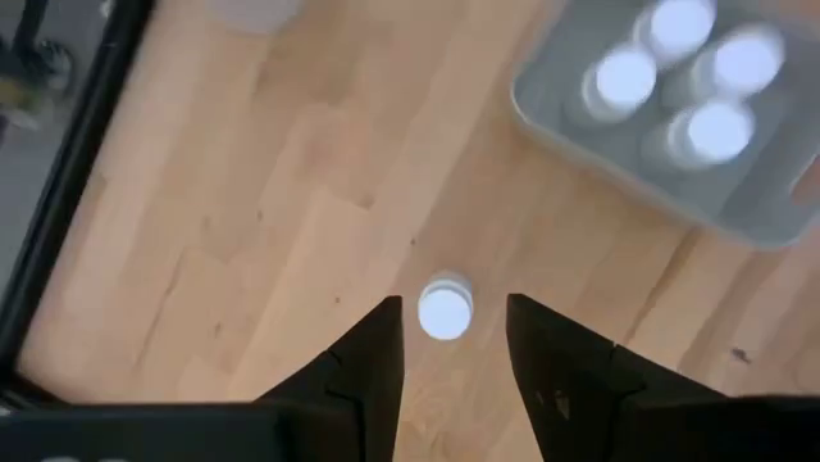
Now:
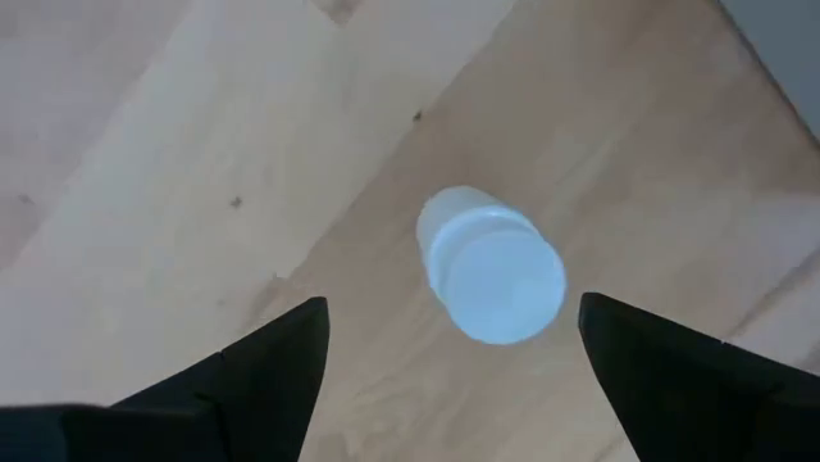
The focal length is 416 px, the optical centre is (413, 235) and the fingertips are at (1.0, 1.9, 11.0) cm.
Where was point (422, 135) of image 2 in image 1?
[417, 249]
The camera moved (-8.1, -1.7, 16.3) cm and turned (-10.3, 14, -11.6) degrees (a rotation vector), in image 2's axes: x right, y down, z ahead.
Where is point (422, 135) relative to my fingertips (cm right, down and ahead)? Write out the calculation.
Same point in image 1: (417, 249)
Lens distortion: small
With the camera's turn undone = (417, 249) rotated by (10.3, -14, 11.6) degrees = (318, 163)
Parallax in x = 318 − 422 = -104 px
Pixels from centre = 318 − 413 = -95 px
Depth = (focal length × move right − pixels from centre × move ahead) ÷ parallax = (416 × (-8.1) − (-95) × 16.3) ÷ (-104) = (-3369.6 − (-1548.5)) ÷ (-104) = -1821.1 ÷ (-104) = 17.5 cm
Right of the camera = (x − centre x) × depth ÷ focal length = (422 − 413) × 17.5 ÷ 416 = 0.4 cm
Down from the camera = (y − centre y) × depth ÷ focal length = (135 − 235) × 17.5 ÷ 416 = -4.2 cm
From the fingertips = (right, down, depth) − fingertips = (0.4, -4.2, 17.5) − (1.0, 1.9, 11.0) = (-0.6, -6.1, 6.5) cm
Between the fingers? no
